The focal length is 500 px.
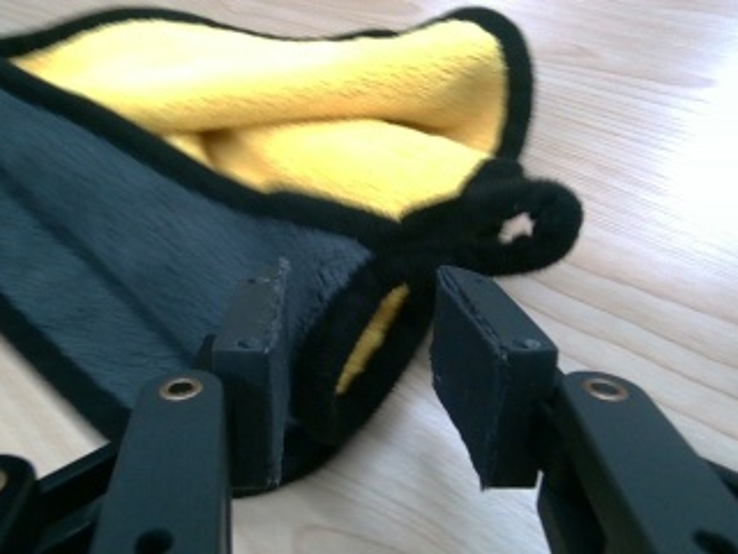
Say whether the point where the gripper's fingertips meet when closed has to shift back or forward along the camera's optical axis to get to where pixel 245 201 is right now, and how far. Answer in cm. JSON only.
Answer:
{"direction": "forward", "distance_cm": 2.1}

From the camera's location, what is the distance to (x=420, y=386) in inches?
5.63

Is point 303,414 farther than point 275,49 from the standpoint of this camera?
No

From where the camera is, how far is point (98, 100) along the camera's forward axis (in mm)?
163

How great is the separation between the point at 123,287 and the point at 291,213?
0.074 m

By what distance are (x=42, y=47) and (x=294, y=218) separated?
0.490 feet

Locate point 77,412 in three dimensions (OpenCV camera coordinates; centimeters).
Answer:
(-8.6, 4.0, 14.0)

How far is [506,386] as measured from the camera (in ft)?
0.236

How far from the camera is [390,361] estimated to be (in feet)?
0.462

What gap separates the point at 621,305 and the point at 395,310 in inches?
2.75

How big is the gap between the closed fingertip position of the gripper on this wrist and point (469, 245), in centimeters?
2.9

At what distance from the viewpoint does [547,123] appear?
20.4cm

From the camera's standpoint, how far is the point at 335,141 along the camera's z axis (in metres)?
0.163

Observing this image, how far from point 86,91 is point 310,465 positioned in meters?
0.147

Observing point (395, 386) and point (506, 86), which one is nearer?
point (395, 386)

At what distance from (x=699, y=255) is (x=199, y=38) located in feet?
0.608

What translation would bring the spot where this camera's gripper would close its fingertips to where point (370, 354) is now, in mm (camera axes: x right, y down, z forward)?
(2, 15, 28)

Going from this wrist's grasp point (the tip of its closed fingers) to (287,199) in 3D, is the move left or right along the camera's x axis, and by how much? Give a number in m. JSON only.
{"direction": "left", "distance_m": 0.019}

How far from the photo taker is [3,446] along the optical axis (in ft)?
0.445

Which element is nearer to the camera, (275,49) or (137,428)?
(137,428)

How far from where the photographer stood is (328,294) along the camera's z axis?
103 mm

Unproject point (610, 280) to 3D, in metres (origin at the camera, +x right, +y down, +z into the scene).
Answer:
(0.073, 0.001, 0.160)

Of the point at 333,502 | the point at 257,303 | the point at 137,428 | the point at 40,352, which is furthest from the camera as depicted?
the point at 40,352

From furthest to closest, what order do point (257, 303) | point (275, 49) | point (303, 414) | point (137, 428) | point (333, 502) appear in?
point (275, 49), point (333, 502), point (303, 414), point (257, 303), point (137, 428)

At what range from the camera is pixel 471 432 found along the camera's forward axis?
0.269ft

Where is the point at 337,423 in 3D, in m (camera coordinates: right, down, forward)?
(-0.008, 0.038, 0.130)

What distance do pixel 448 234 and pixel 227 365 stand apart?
64 mm
